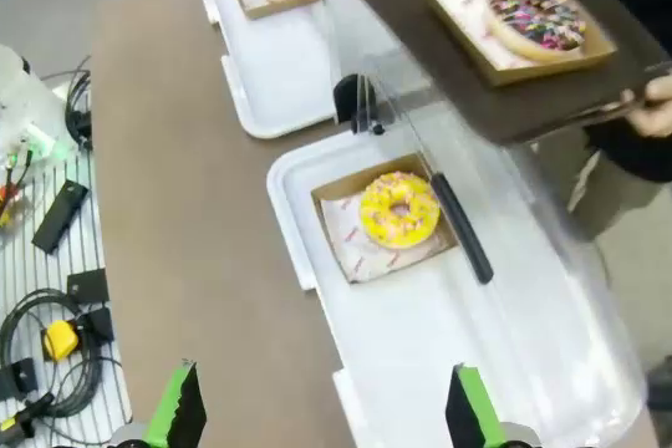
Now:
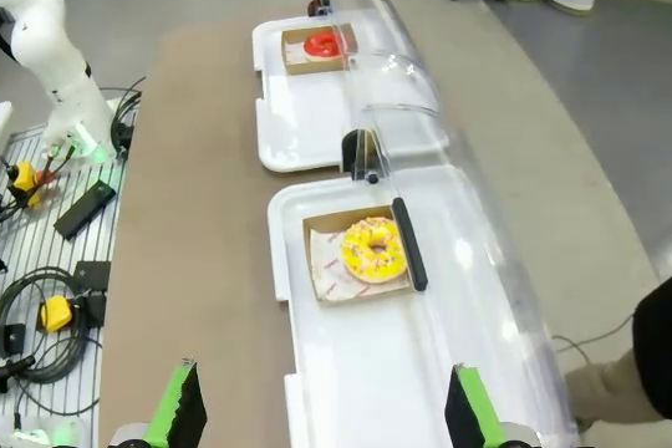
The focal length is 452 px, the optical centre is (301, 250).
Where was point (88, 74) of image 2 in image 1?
[27, 70]
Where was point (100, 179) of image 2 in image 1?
[67, 178]
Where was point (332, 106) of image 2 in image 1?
[309, 49]
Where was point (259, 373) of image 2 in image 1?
[302, 373]
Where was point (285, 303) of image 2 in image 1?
[313, 290]
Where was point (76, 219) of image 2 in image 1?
[53, 229]
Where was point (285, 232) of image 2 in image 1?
[293, 207]
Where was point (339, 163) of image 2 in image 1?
[333, 116]
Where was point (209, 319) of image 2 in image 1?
[232, 323]
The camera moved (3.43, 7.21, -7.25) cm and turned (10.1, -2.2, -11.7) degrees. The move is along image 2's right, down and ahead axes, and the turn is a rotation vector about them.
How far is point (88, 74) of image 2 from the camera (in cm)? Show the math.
Match in image 1: (27, 70)
Lens distortion: too large to triangulate
Depth ≈ 89.8 cm
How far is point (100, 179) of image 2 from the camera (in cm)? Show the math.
Match in image 1: (67, 178)
Lens distortion: too large to triangulate
Depth ≈ 92.6 cm
